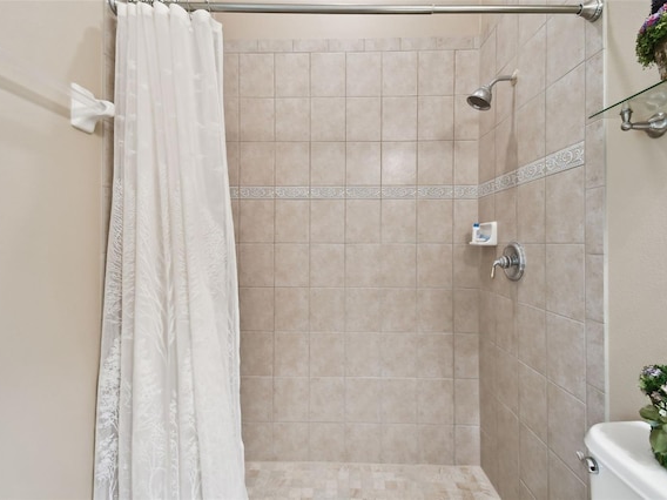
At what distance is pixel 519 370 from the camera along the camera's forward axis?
1.34 m

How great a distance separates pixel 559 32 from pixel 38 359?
5.94ft

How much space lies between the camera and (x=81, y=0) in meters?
0.96

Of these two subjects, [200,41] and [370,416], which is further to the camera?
[370,416]

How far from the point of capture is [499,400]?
152 centimetres

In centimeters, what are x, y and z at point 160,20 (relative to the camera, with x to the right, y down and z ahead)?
(-51, -68, 99)

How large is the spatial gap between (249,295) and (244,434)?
0.75 metres

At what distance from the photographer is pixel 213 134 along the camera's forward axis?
3.33 feet

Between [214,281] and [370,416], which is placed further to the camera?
[370,416]

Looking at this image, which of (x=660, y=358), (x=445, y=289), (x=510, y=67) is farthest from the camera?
(x=445, y=289)

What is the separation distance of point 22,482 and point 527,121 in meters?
1.90

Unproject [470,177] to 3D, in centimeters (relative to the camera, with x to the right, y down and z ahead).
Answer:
(73, -38, 175)

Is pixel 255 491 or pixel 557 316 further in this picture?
pixel 255 491

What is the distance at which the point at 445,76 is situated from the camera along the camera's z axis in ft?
5.72

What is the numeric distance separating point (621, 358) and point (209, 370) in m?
1.13

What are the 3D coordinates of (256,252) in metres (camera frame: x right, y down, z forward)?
(-0.41, 0.02, 1.79)

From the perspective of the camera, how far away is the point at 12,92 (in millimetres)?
763

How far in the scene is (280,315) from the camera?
70.5 inches

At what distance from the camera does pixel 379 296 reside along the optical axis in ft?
5.81

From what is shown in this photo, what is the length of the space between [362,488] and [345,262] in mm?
1104

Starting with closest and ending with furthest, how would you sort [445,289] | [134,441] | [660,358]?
[660,358]
[134,441]
[445,289]

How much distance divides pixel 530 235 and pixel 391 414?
1.15 m

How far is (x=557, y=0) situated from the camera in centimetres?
114
